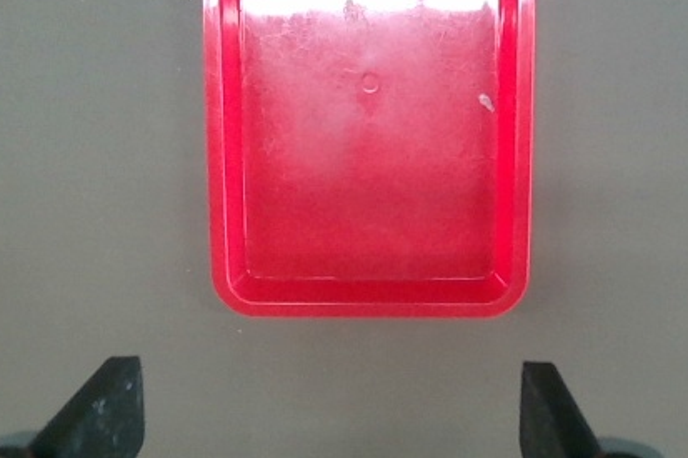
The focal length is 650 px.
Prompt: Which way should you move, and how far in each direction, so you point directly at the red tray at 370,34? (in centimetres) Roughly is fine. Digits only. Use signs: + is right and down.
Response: +1, -10

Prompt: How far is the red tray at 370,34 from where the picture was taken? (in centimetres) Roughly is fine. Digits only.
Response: 54

